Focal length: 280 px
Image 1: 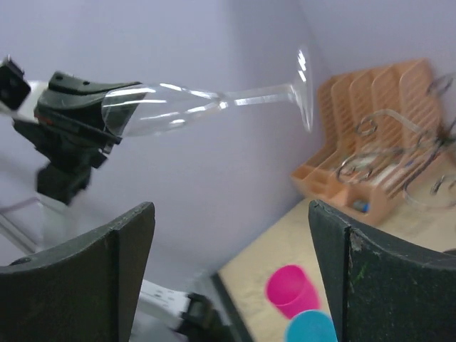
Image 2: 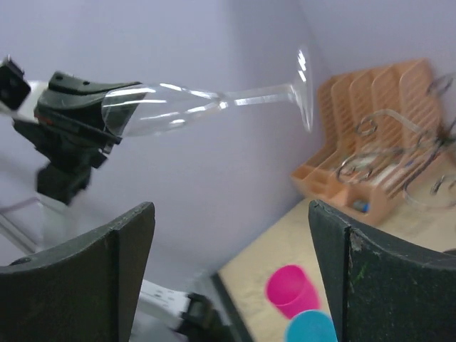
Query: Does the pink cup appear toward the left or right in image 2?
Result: right
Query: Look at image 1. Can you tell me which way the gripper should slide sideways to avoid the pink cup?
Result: left
